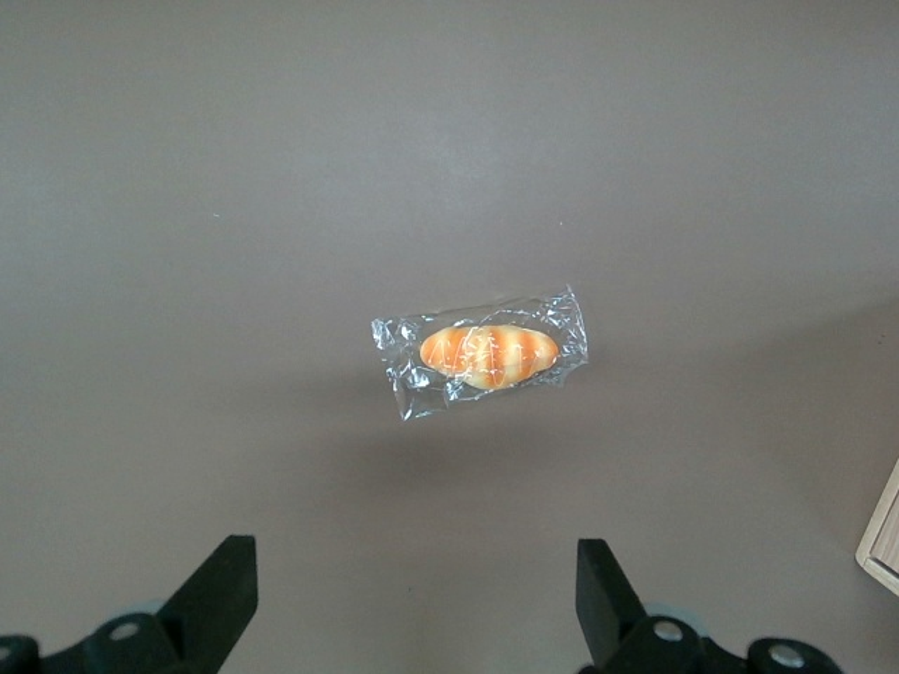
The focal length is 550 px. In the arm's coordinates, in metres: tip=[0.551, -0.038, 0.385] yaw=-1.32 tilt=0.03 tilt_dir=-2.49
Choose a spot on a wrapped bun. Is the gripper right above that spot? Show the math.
Wrapped bun: pixel (488, 355)
Going straight down, the gripper lands at: (433, 324)
Offset right in the image ≈ 0.050 m
Offset up in the image ≈ -0.026 m
Image right, in the arm's axes = (cos(yaw), sin(yaw)) = (cos(-1.32), sin(-1.32)) = (0.248, -0.969)
Image up, in the arm's axes = (-sin(yaw), cos(yaw)) = (0.969, 0.248)
Move = offset right × image right + offset up × image up = 0.050 × (0.248, -0.969) + (-0.026) × (0.969, 0.248) = (-0.013, -0.055) m
New position = tip + move = (0.551, -0.038) + (-0.013, -0.055) = (0.538, -0.093) m
Length of the move = √((-0.013)² + (-0.055)²) = 0.057 m
Lined up (within 0.02 m)? 0.057 ≥ 0.02, so no
